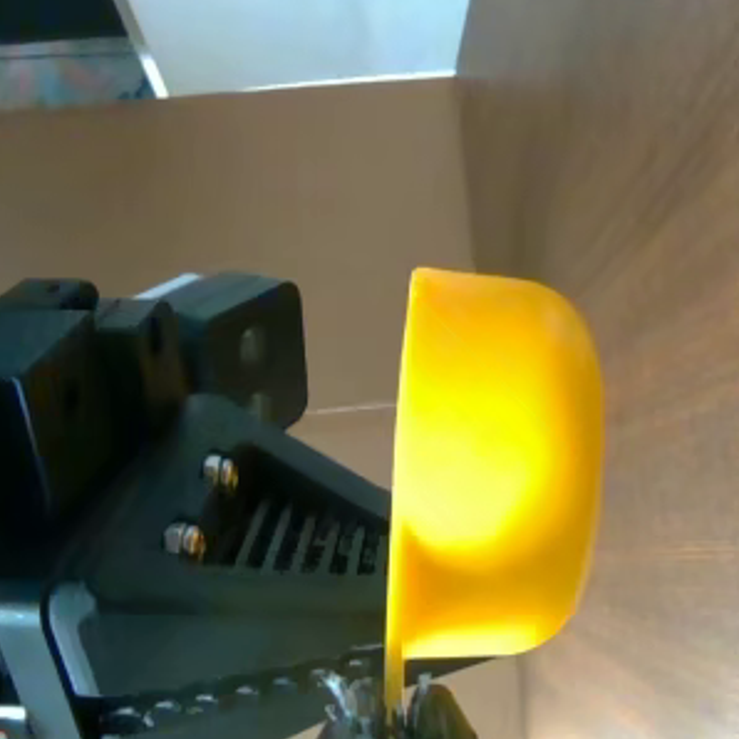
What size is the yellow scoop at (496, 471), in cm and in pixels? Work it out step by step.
True span ≈ 5.1 cm
Opposite edges: (487, 653), (507, 279)
Span in the image = sqrt((507 - 487)^2 + (653 - 279)^2) = 375 px
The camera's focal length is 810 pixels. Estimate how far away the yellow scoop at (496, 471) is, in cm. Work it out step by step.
Distance from the camera = focal length * true span / span in the image = 810 * 5.1 / 375 = 11.0 cm
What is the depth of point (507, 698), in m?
0.883
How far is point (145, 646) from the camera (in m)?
0.123
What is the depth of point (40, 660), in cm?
12.2
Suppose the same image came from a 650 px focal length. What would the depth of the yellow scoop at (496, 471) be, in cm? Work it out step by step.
Distance from the camera = focal length * true span / span in the image = 650 * 5.1 / 375 = 8.8 cm
